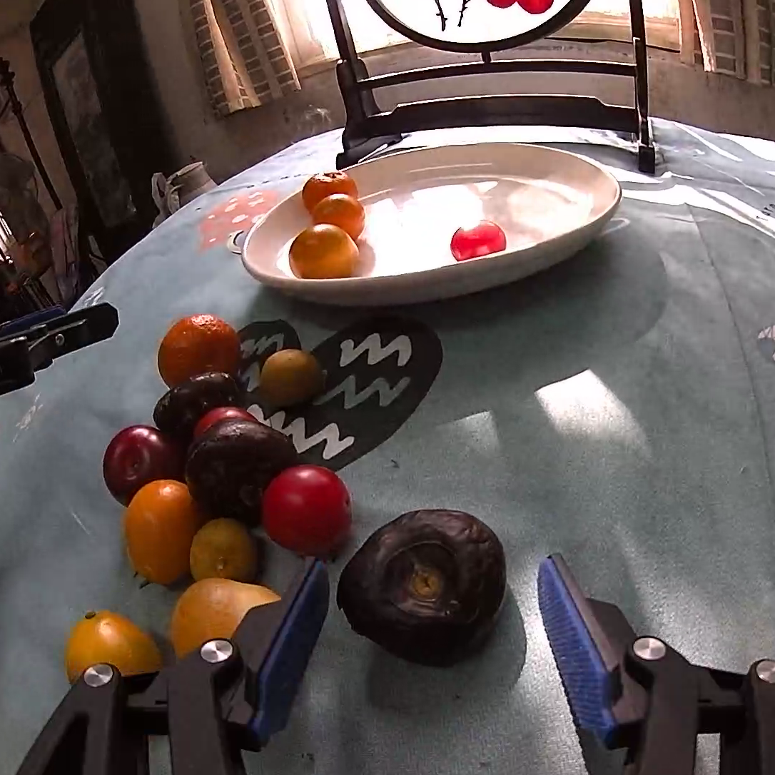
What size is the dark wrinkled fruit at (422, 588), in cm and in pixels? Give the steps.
Physical span ≈ 4.4 cm
Opposite edges: (387, 649), (467, 514)
Span in the image = √((467 − 387)² + (649 − 514)²) = 157 px
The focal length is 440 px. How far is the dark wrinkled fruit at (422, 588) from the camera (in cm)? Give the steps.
Distance from the camera = focal length × physical span / span in the image = 440 × 4.4 / 157 = 12.3 cm
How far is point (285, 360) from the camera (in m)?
0.18
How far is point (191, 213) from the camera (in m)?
0.43
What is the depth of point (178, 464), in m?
0.16
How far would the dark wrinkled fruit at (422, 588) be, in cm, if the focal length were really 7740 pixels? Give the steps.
Distance from the camera = focal length × physical span / span in the image = 7740 × 4.4 / 157 = 216.9 cm
